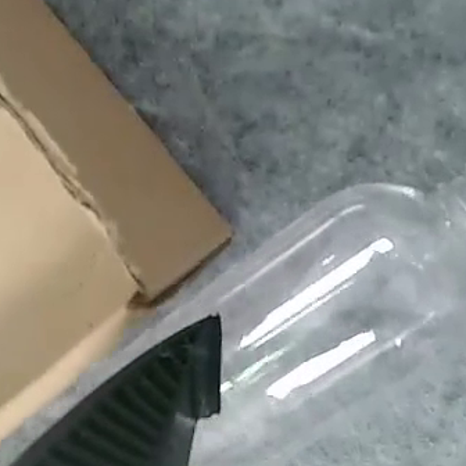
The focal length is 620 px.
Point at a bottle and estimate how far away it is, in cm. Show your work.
Pixel: (343, 291)
Endpoints: (225, 274), (368, 394)
Size in the image = sqrt((368 - 225)**2 + (394 - 274)**2) = 187 px
Actual size ~ 4.9 cm
Depth = focal length * actual size / size in the image = 620 * 4.9 / 187 = 16.2 cm
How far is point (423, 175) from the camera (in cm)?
14.7
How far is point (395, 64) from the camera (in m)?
0.143
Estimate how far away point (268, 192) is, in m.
0.158
